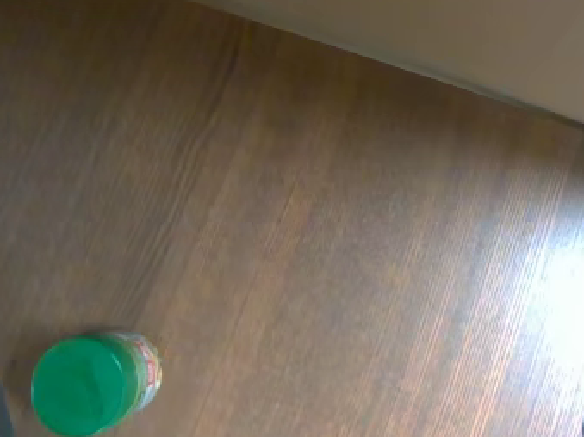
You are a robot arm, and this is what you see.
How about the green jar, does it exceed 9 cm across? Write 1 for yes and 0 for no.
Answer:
0
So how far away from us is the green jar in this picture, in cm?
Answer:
37.3 cm
